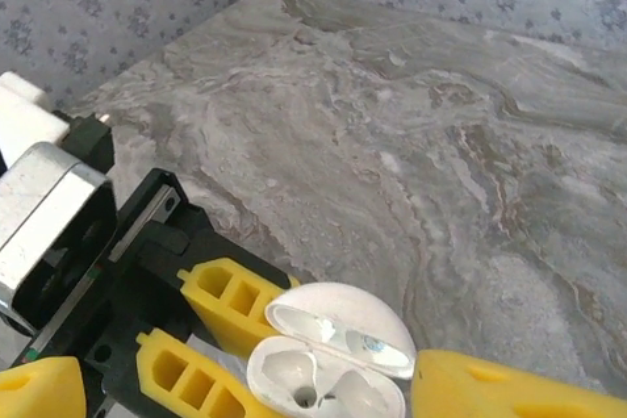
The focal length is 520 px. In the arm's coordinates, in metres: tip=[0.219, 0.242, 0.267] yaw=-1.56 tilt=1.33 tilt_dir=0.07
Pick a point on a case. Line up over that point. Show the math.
Case: at (313, 366)
Spot straight below the gripper: below the image
Gap right in the image ≈ 0.008 m
Gap up in the image ≈ 0.030 m
Image right, in the arm's axes = (cos(yaw), sin(yaw)) = (cos(-1.56), sin(-1.56)) = (0.011, -1.000)
Image up, in the arm's axes = (-sin(yaw), cos(yaw)) = (1.000, 0.011)
Move = gap right × image right + gap up × image up = 0.008 × (0.011, -1.000) + 0.030 × (1.000, 0.011) = (0.030, -0.008) m
Target = tip + move = (0.219, 0.242) + (0.030, -0.008) = (0.249, 0.234) m
Distance to move = √(0.030² + (-0.008)²) = 0.031 m
Lined up before the move (within 0.02 m)? 0.031 ≥ 0.02, so no
